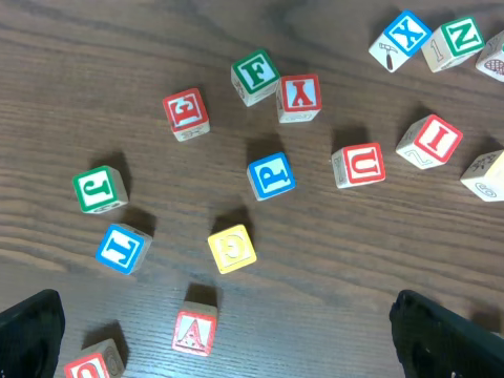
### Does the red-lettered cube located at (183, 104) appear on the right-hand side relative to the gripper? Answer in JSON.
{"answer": false}

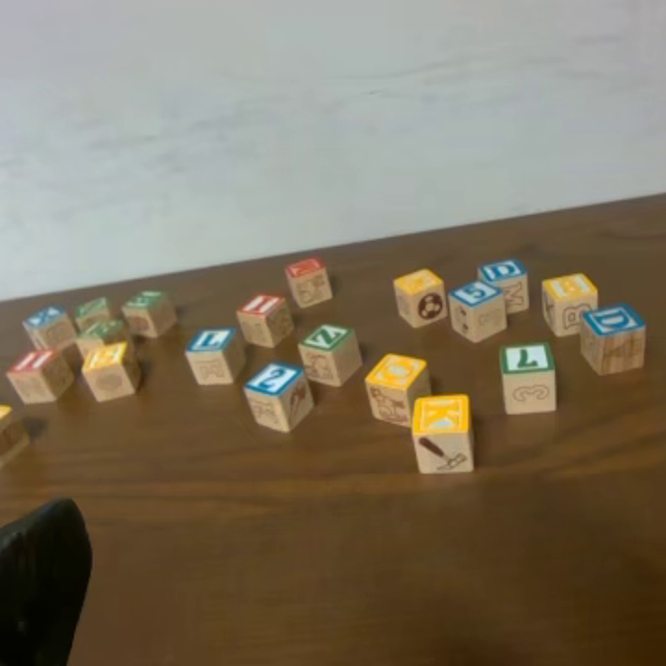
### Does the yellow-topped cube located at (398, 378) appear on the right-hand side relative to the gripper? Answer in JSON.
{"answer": true}

